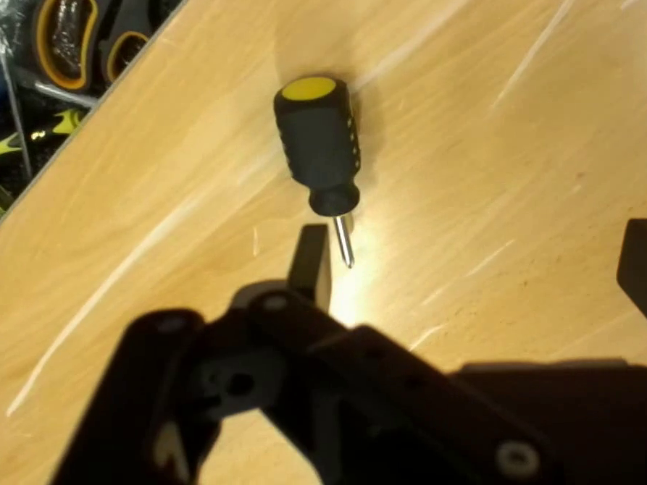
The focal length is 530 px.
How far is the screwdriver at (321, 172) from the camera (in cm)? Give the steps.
Real size ~ 3.4 cm
Edge pixels: (293, 178), (360, 165)
Size in pixels = sqrt((360 - 293)**2 + (178 - 165)**2) = 68 px
Distance from the camera = focal length * real size / size in pixels = 530 * 3.4 / 68 = 26.5 cm
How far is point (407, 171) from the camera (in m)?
0.308
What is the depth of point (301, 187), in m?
0.304
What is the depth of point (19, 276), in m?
0.313
